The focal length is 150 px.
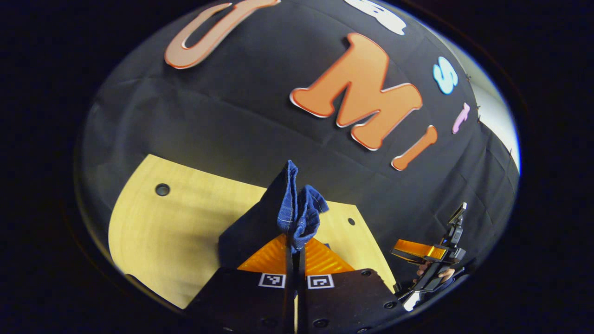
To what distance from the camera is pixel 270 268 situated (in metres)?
0.072

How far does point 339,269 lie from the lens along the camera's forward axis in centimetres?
7.1

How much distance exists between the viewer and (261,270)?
0.070m
